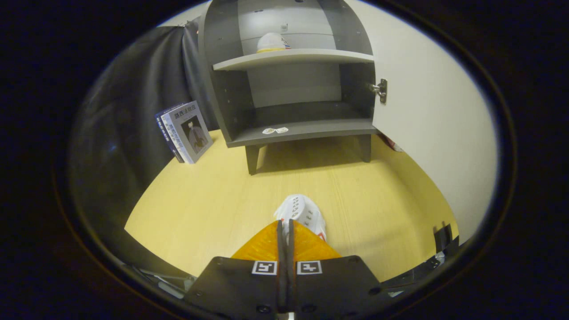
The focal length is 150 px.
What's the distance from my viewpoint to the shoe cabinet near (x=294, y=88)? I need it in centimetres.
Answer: 48.4 cm.
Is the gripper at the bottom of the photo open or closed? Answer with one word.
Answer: Closed
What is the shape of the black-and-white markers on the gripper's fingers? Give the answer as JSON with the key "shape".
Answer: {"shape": "square"}
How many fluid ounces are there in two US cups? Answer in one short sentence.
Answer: Two US cups hold 16 fluid ounces.
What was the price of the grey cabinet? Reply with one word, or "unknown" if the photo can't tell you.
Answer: Unknown
